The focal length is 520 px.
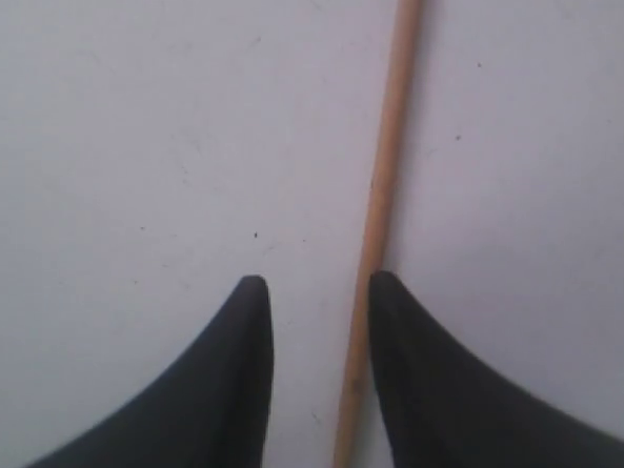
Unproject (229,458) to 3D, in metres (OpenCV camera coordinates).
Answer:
(-0.013, 0.035, 0.085)

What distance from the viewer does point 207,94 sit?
168mm

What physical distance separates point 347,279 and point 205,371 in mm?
89

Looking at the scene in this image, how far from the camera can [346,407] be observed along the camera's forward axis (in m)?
0.180

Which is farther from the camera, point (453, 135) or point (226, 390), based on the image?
point (453, 135)

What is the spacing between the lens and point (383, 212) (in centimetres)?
17.0

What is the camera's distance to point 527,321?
17.6 cm

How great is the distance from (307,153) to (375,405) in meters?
0.093

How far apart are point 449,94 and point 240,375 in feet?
0.380

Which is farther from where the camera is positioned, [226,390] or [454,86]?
[454,86]

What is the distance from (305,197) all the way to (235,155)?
0.027 meters

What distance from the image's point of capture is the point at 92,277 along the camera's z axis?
18.1cm

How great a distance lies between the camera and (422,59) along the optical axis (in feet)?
0.541

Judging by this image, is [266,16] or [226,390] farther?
[266,16]

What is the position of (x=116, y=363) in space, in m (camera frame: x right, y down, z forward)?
(-0.069, 0.045, 0.186)

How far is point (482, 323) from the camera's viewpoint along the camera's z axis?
0.176 meters

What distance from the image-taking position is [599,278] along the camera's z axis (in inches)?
6.85

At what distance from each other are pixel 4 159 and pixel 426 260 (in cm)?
14.6

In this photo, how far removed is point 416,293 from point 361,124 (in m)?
0.059

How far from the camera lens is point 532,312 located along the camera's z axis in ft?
0.576

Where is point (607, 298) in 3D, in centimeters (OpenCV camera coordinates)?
(9.8, 2.1, 17.5)
